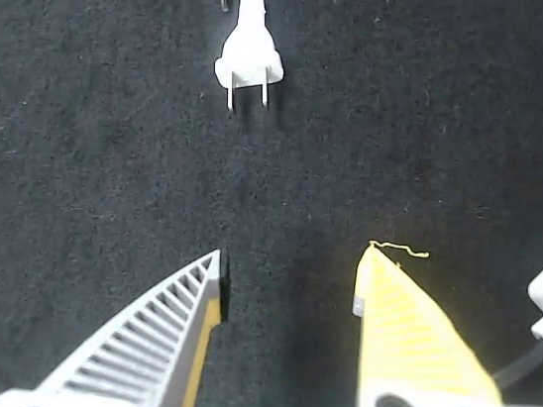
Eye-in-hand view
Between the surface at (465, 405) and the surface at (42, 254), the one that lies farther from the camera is the surface at (42, 254).
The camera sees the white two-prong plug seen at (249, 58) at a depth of 16.2 cm.
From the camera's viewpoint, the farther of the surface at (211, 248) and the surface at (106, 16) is the surface at (106, 16).
